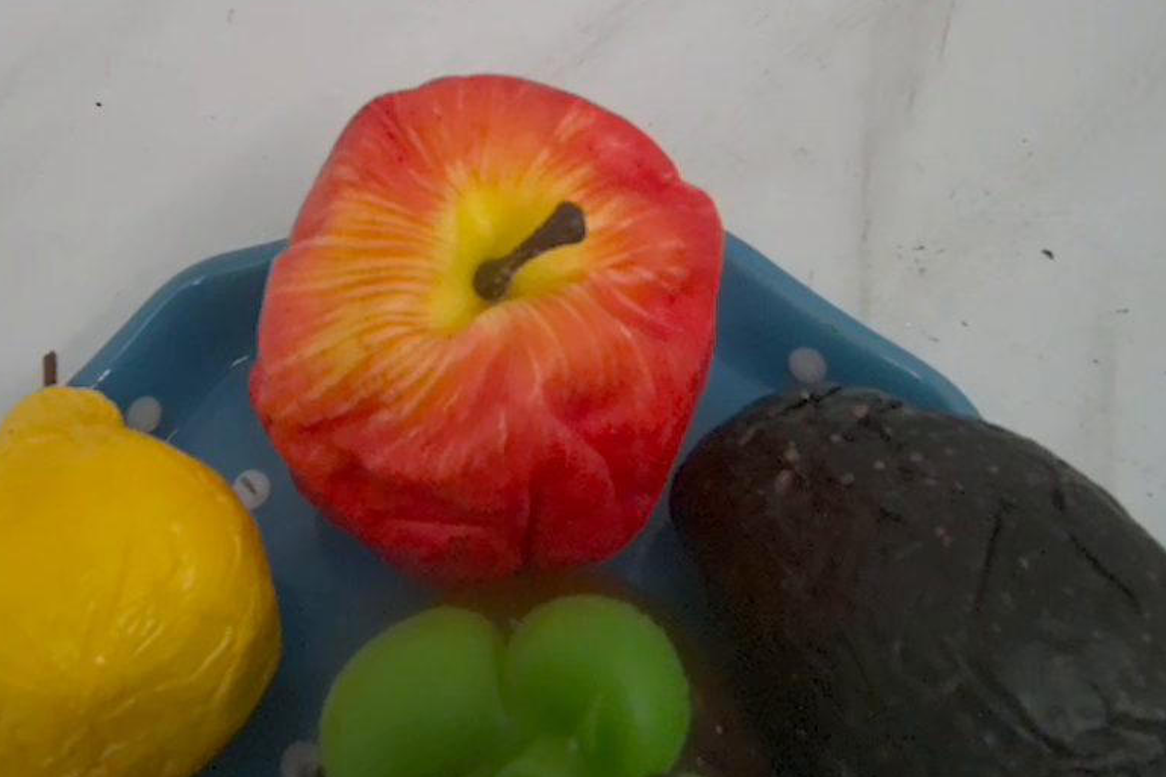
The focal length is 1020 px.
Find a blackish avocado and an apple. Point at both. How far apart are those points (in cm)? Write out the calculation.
Blackish avocado: pixel (982, 668), depth ≈ 11.6 cm
Apple: pixel (486, 314), depth ≈ 12.7 cm
Gap in the image plane ≈ 6.8 cm
Depth gap = 12.7 − 11.6 = 1.1 cm
Total distance = √(gap in the image plane² + depth gap²) = √(6.8² + 1.1²) = 6.9 cm
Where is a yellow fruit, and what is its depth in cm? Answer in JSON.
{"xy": [62, 611], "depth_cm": 12.2}
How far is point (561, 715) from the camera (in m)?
0.103
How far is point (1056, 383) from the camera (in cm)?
20.3
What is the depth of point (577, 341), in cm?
12.7
